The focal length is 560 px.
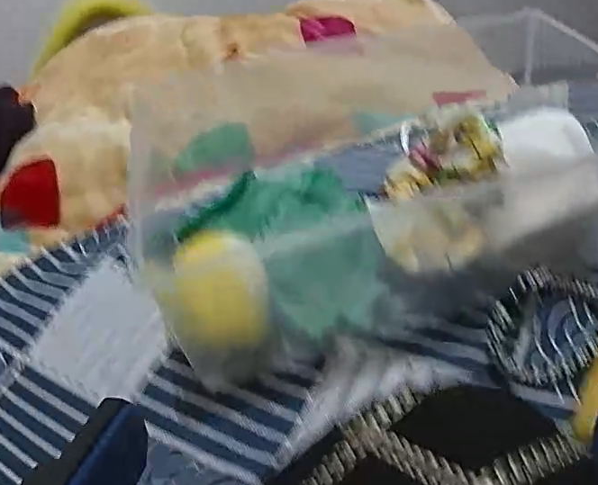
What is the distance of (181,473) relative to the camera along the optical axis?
201 millimetres

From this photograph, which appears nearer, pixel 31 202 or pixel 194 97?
pixel 194 97

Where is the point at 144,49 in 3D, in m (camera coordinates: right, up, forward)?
(-0.220, 0.267, 0.719)

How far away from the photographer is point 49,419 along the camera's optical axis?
22.7 centimetres

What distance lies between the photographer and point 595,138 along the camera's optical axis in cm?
28.6

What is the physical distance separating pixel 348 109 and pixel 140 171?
0.15m

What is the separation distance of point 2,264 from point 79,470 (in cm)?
28.9

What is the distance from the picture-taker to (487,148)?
0.721 feet

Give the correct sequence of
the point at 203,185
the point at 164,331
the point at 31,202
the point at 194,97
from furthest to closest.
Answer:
the point at 31,202 > the point at 203,185 > the point at 194,97 > the point at 164,331

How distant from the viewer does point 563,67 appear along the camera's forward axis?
0.985 feet

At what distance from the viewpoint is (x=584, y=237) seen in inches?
8.93

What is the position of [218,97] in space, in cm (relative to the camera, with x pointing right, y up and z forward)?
(-4.8, 8.3, 31.0)

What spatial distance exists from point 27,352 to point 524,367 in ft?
0.79

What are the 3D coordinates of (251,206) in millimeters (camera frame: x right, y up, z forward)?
(-23, 17, 267)

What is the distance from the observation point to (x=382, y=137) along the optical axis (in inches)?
13.93

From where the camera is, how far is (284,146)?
341 millimetres

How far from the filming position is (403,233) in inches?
7.64

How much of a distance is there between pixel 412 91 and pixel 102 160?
1.300ft

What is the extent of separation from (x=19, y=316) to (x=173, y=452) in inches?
5.31

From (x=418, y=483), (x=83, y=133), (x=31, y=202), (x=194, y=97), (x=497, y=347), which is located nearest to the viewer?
(x=418, y=483)

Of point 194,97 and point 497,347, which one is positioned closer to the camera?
point 497,347

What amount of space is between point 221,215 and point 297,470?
0.14m

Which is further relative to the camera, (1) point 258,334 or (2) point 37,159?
(2) point 37,159
